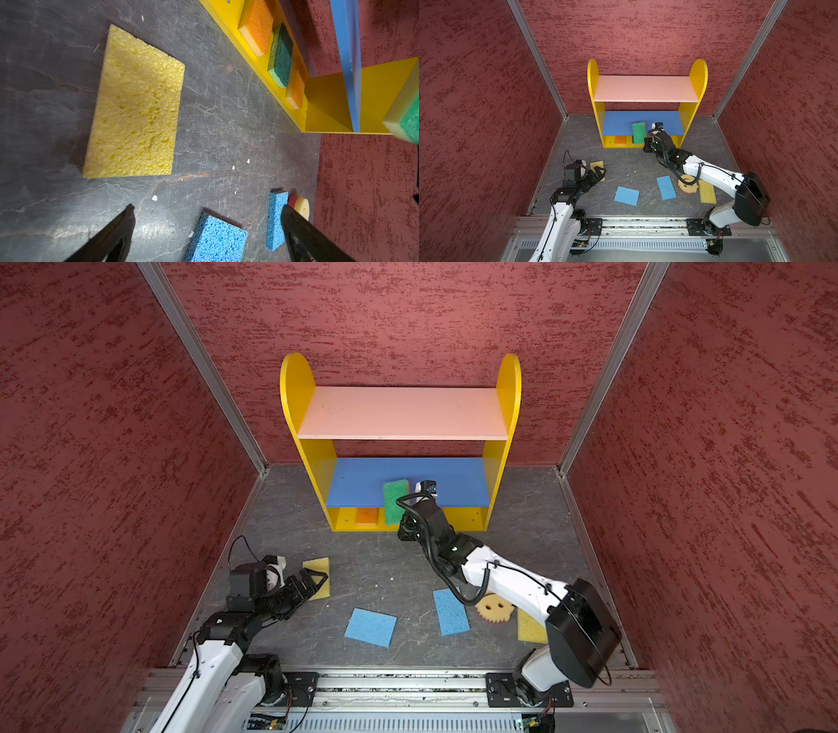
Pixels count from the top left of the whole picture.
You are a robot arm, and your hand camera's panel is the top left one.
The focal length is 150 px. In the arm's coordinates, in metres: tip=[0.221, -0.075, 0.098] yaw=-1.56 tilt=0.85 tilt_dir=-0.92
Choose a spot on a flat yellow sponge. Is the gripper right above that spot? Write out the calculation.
Flat yellow sponge: at (136, 109)
Where the gripper would land: (149, 180)
Error right in the image: about -0.018 m
Error up in the image: about 0.069 m
Image right, in the arm's axes = (cos(yaw), sin(yaw)) = (cos(-1.56), sin(-1.56)) = (0.011, -1.000)
Image up, in the arm's axes = (-sin(yaw), cos(yaw)) = (1.000, 0.011)
Move = error right * image right + error up * image up = -0.018 * (0.011, -1.000) + 0.069 * (1.000, 0.011) = (0.069, 0.019) m
Goal = tip + move = (0.221, -0.075) + (0.069, 0.019) = (0.290, -0.056) m
Distance to move = sqrt(0.069^2 + 0.019^2) = 0.072 m
Lined up (within 0.02 m)? 0.072 >= 0.02, so no
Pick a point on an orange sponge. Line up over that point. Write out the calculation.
Orange sponge: at (259, 24)
Where the gripper would land: (149, 180)
Error right in the image: about 0.174 m
Error up in the image: about 0.219 m
Image right, in the arm's axes = (cos(yaw), sin(yaw)) = (cos(-1.56), sin(-1.56)) = (0.011, -1.000)
Image up, in the arm's axes = (-sin(yaw), cos(yaw)) = (1.000, 0.011)
Move = error right * image right + error up * image up = 0.174 * (0.011, -1.000) + 0.219 * (1.000, 0.011) = (0.221, -0.172) m
Goal = tip + move = (0.221, -0.075) + (0.221, -0.172) = (0.442, -0.247) m
Distance to move = sqrt(0.221^2 + (-0.172)^2) = 0.280 m
Lined up already (within 0.02 m)? 0.280 >= 0.02, so no
